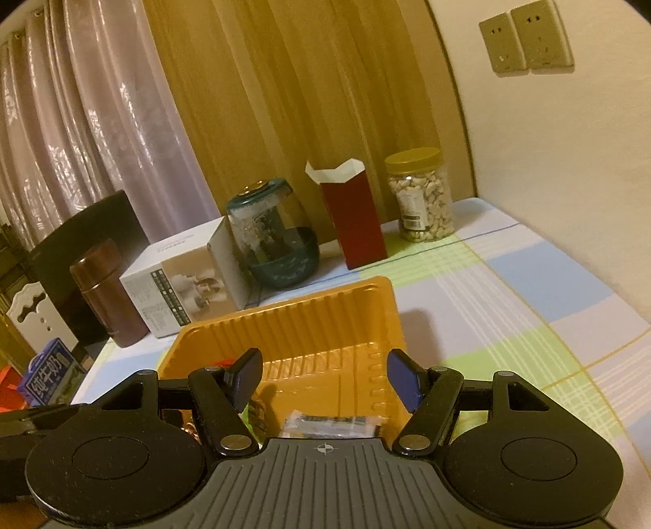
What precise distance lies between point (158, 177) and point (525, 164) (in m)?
1.455

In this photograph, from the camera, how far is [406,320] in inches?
13.65

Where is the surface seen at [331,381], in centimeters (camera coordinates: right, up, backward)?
(0.8, -10.4, -30.5)

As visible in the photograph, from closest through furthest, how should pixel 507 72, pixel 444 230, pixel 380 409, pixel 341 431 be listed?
pixel 341 431
pixel 380 409
pixel 507 72
pixel 444 230

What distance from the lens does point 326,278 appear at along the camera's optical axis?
0.487 meters

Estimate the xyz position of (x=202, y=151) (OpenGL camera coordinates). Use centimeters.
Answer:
(-22.2, 23.9, -49.1)

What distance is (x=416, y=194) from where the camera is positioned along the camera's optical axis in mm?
437

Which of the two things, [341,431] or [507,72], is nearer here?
[341,431]

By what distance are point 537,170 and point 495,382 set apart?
0.417 meters

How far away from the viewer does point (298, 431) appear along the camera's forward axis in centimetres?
23.7

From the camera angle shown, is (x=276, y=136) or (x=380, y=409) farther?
(x=276, y=136)

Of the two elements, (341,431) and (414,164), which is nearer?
(341,431)

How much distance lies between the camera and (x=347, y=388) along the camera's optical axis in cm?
29.1

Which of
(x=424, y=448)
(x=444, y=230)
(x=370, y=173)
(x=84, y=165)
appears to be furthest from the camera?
(x=84, y=165)

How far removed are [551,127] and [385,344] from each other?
1.139ft

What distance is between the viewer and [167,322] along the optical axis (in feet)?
1.554

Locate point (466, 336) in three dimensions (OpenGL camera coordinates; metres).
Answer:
(0.149, -0.057, -0.292)

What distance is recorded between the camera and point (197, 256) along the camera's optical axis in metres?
0.423

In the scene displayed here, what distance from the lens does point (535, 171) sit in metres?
0.348

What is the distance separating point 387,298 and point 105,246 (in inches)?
19.66

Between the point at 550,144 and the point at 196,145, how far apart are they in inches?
22.47

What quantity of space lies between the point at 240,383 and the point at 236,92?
51.9 cm

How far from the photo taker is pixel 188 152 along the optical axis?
1.237m
